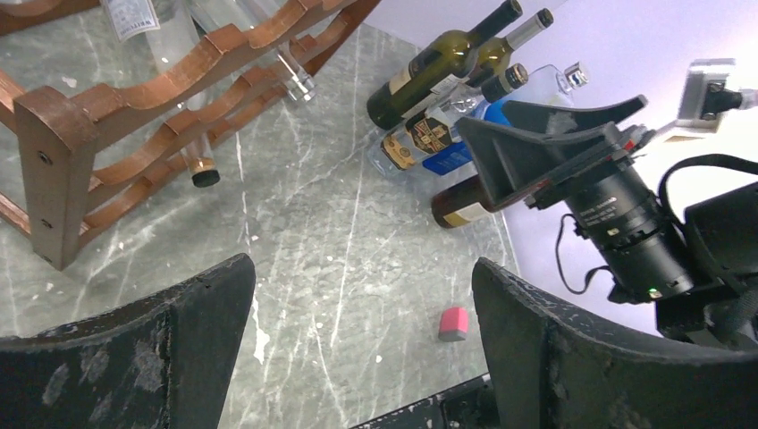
**How much do the fingers need to go left or right to get in line with the dark-capped bottle seen at (204,174)?**
Best guess: 18.5 cm left.

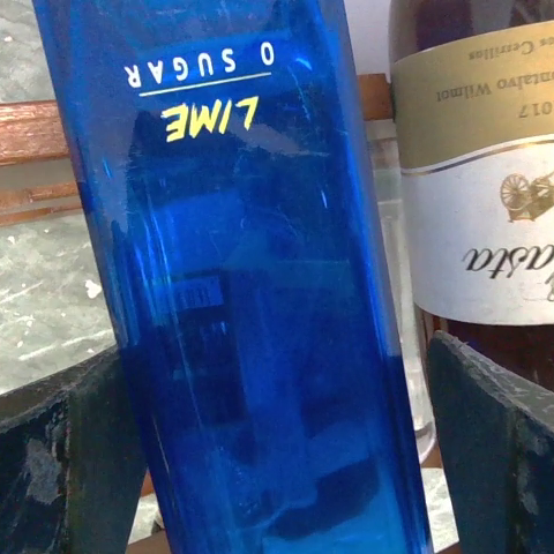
**How much do the fingers need to go left or right to get in line with the blue bottle seen at (236,290)?**
Best guess: 1.0 cm left.

